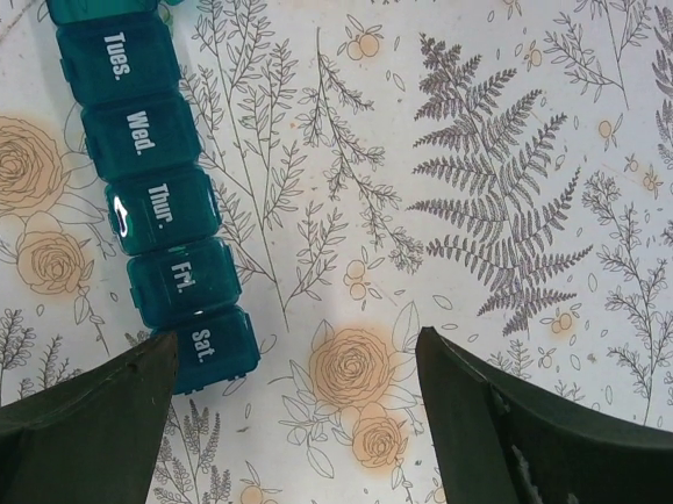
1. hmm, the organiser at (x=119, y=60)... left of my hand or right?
It's left for the organiser at (x=119, y=60).
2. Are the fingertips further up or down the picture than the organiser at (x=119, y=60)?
In the picture, the fingertips appear further down.
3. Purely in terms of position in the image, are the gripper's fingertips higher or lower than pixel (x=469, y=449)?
In the image, the gripper's fingertips appear higher than pixel (x=469, y=449).
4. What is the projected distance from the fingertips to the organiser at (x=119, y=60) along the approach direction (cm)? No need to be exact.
Still 9 cm.
